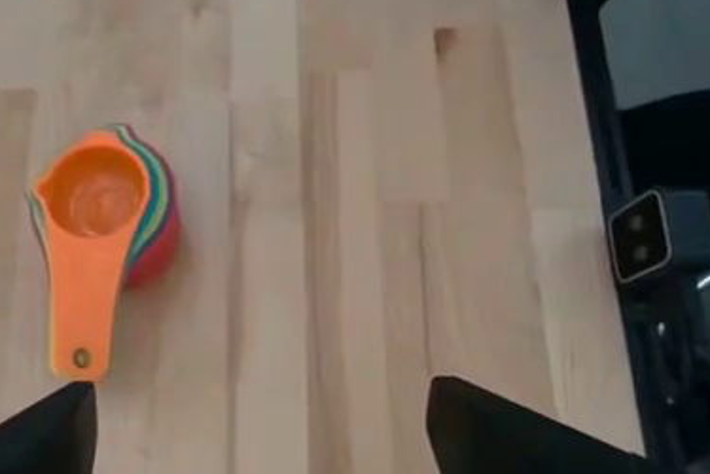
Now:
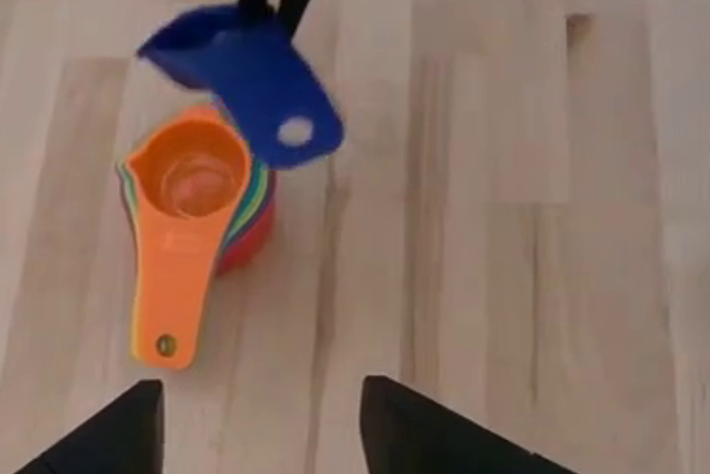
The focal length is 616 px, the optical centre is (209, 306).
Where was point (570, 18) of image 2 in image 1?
[438, 31]
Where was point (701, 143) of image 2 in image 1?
[557, 138]
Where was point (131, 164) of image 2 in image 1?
[38, 189]
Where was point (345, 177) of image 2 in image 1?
[245, 188]
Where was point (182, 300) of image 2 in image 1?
[93, 315]
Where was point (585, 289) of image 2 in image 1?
[467, 276]
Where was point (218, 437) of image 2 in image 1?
[143, 442]
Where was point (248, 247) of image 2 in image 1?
[157, 260]
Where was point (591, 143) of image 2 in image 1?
[463, 143]
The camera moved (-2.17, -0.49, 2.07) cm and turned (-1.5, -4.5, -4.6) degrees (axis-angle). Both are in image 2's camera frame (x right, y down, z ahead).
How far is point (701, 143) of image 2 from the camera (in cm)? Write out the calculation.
In image 1: (557, 138)
Lens distortion: too large to triangulate
Depth by eye ~ 35.1 cm
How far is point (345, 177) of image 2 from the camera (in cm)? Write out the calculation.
In image 1: (245, 188)
Lens distortion: small
Without the rotation = (245, 188) rotated by (1.5, 4.5, 4.6) degrees = (304, 175)
Shift in x = 304 - 345 = -41 px
Pixels from centre = 304 - 209 = 95 px
Depth = (focal length * move right - pixels from centre * move ahead) / shift = (616 * (-2.17) - 95 * 2.07) / (-41) = (-1336.72 - 196.65) / (-41) = -1533.37 / (-41) = 37.4 cm
